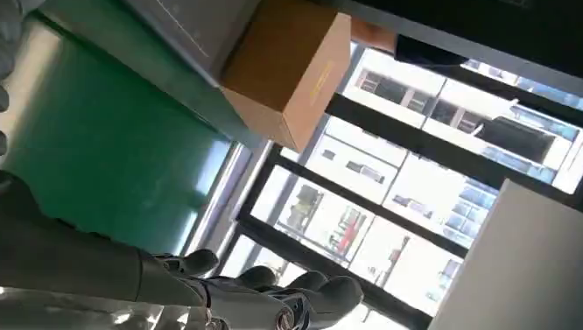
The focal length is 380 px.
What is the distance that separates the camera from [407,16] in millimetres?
459

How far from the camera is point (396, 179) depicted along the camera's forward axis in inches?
108.83

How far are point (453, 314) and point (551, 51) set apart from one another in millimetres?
2342

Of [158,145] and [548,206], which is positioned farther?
[548,206]

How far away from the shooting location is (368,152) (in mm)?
2813

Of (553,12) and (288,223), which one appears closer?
(553,12)

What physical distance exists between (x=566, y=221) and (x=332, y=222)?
1.42 metres

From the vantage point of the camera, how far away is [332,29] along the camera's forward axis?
0.54m

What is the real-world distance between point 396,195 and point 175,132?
2.36 metres

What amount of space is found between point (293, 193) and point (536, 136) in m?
1.69

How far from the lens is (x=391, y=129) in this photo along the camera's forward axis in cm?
279.1

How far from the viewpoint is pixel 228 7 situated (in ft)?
1.51

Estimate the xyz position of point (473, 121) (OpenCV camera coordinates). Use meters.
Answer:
(1.265, -0.304, 2.765)

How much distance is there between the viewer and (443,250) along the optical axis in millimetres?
2663

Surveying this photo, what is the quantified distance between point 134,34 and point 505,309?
2636mm

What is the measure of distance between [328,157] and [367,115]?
0.41m

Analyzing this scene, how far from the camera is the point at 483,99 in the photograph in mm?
2767

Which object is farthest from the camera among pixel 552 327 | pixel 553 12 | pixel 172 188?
pixel 552 327

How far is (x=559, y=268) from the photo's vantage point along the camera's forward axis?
2.34 m

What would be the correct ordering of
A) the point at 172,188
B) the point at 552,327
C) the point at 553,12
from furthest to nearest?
the point at 552,327 > the point at 172,188 > the point at 553,12

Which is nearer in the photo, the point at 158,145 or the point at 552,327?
the point at 158,145

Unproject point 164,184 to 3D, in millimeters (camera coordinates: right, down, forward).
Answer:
(-221, 33, 639)

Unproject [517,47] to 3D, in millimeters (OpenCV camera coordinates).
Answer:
(243, -127, 432)
